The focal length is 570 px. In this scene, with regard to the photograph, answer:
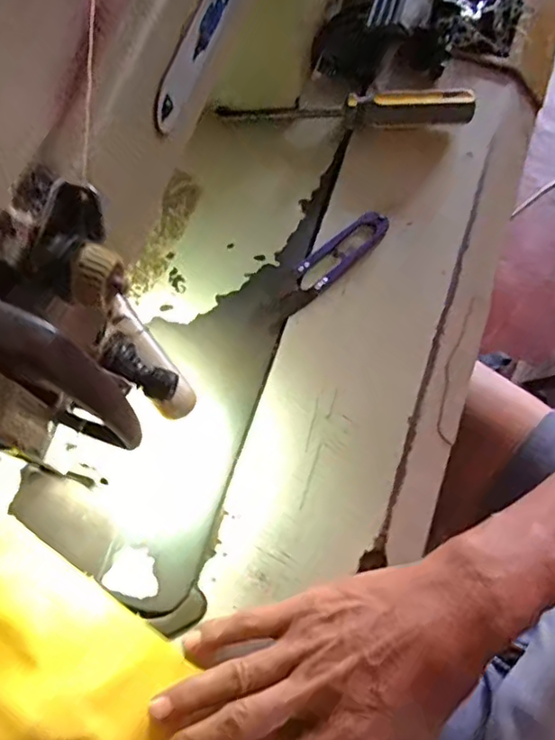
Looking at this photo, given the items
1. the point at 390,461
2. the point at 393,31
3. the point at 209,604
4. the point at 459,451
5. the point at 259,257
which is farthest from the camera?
the point at 459,451

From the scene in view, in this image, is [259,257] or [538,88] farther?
[538,88]

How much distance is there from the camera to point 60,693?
28.3cm

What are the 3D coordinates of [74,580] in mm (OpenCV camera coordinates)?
(-113, 118, 307)

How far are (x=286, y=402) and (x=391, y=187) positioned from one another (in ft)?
0.540

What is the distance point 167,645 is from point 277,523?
0.089 metres

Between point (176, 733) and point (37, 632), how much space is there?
92 millimetres

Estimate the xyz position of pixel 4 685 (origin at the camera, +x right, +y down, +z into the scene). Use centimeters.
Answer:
(-14.1, 16.3, 28.0)

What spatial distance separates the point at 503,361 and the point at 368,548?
0.922 metres

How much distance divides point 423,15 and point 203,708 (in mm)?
461

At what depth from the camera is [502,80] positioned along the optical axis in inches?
16.84

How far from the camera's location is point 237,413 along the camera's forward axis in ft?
1.113

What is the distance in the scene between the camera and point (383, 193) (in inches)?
15.55

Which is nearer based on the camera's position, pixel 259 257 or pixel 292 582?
pixel 292 582

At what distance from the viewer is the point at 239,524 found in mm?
324

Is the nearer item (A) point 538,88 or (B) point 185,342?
(B) point 185,342

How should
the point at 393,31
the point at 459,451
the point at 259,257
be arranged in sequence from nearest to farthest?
1. the point at 259,257
2. the point at 393,31
3. the point at 459,451

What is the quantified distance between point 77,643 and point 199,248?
24.8 centimetres

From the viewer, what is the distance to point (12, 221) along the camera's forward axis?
0.447 ft

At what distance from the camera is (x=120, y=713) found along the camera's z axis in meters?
0.282

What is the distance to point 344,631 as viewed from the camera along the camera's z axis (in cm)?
27.3

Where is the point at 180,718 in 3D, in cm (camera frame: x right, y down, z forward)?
(-4.7, 17.1, 26.8)

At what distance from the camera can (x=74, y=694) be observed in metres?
0.283
